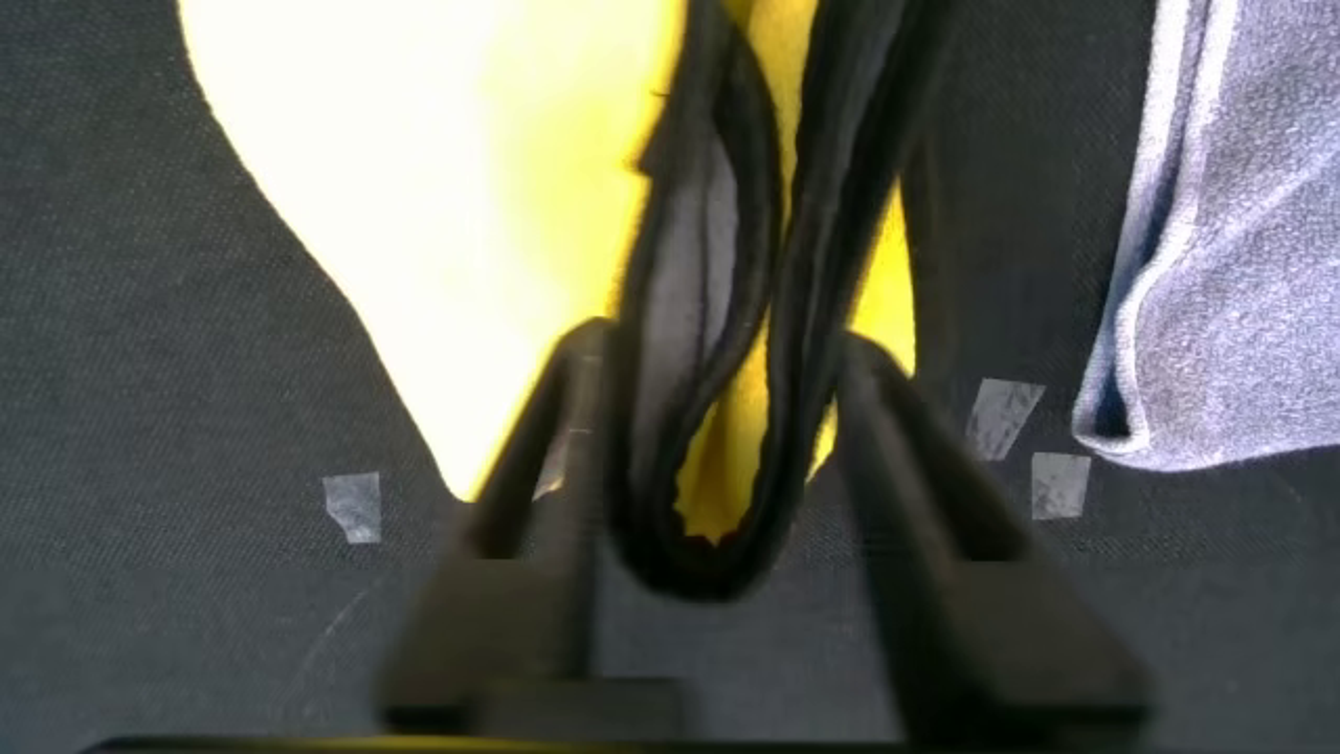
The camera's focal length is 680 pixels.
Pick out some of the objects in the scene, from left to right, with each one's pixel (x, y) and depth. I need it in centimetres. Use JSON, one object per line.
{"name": "gray tape piece", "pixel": [354, 499], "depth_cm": 21.3}
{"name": "gray tape piece", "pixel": [1001, 409], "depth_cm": 21.2}
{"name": "gray tape piece", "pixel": [1060, 482], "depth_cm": 22.4}
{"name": "gray towel", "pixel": [1217, 342], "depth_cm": 19.1}

